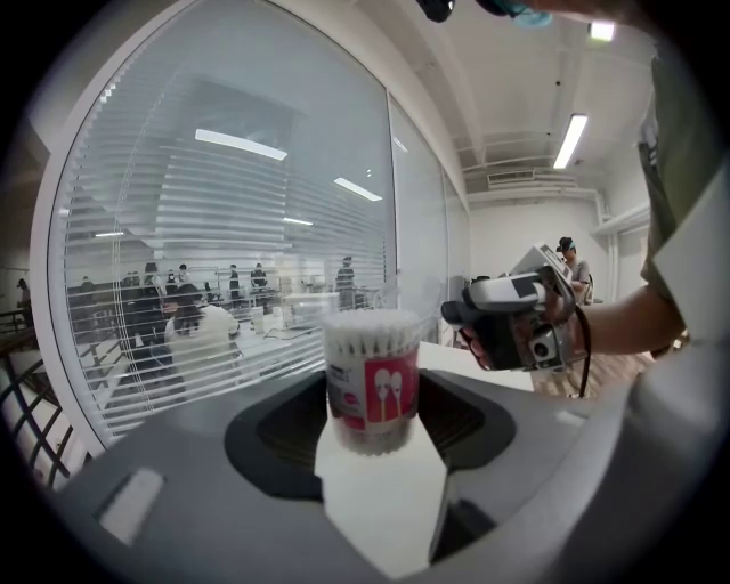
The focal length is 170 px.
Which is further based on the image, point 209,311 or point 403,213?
point 403,213

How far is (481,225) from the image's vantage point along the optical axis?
309.7 centimetres

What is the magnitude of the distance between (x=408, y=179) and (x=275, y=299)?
3.126 feet

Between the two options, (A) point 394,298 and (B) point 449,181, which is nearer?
(A) point 394,298

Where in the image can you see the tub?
(373, 383)

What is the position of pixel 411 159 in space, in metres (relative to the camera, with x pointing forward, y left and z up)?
(0.917, -0.289, 0.838)

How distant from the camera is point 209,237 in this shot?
27.1 centimetres

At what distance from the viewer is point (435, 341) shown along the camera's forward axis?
1.199 meters

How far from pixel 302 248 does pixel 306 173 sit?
218mm

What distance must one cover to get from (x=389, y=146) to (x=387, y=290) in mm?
732

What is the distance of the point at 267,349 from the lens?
1.239ft

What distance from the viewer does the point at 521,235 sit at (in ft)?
8.666

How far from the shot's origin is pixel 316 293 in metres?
0.484

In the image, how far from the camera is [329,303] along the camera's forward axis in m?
0.519

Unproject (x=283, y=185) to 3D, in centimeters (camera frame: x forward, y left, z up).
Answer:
(37.8, 21.1, 27.2)

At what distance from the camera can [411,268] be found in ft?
2.977

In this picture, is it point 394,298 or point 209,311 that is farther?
point 394,298

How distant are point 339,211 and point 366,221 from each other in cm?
13.5
